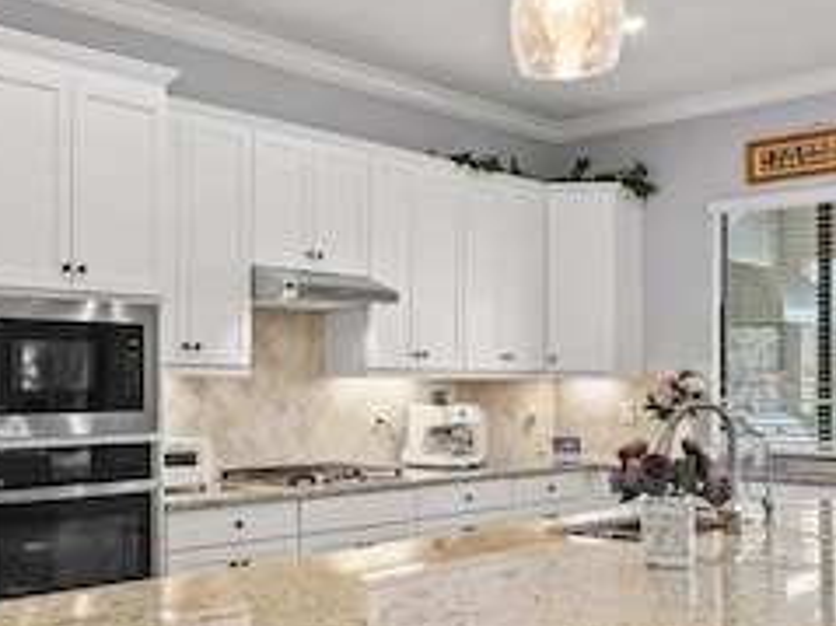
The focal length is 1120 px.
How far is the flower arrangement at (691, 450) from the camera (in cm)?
267.8
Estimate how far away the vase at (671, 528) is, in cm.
256.8
